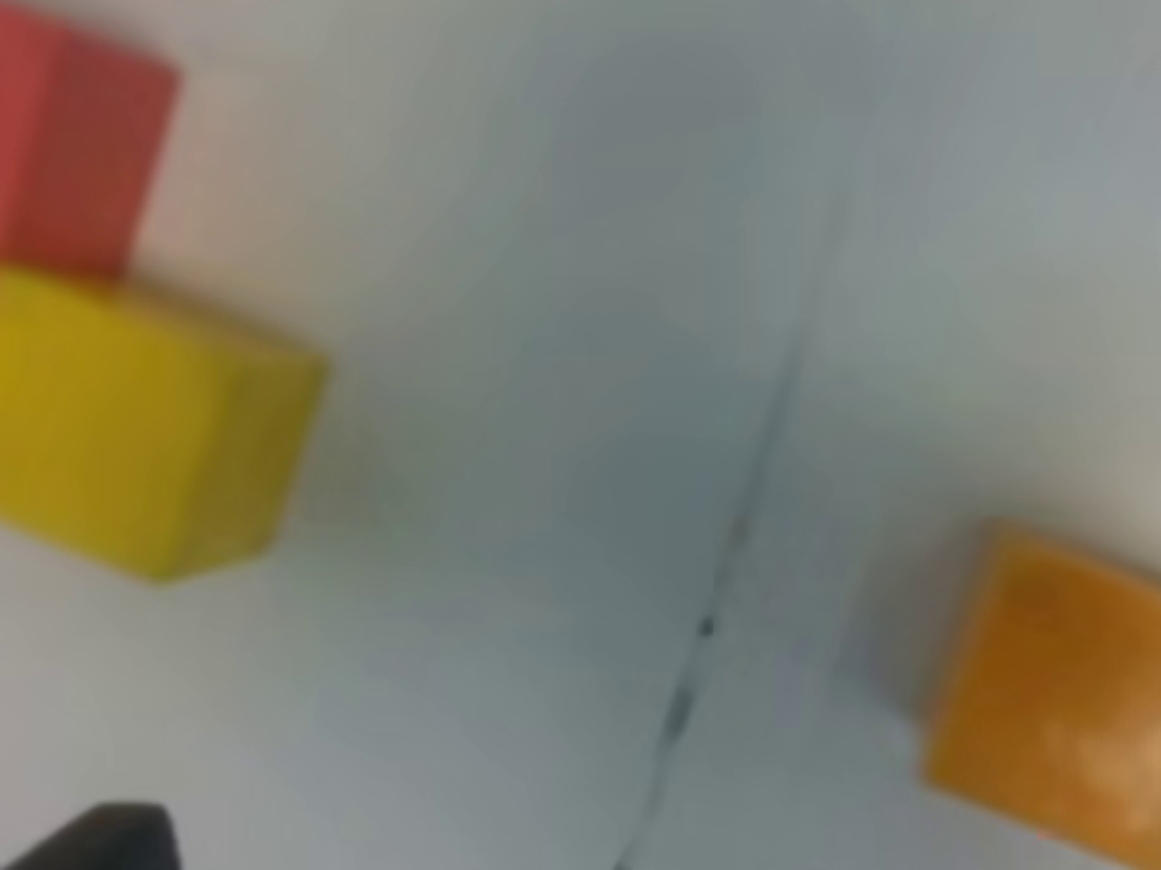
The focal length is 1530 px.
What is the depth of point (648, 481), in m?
0.282
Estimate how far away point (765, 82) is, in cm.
27.2
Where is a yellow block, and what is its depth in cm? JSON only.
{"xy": [132, 426], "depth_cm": 24.2}
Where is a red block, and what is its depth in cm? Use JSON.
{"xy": [36, 122], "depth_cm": 24.9}
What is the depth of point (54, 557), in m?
0.300
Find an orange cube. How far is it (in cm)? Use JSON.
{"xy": [1104, 689], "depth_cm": 23.7}
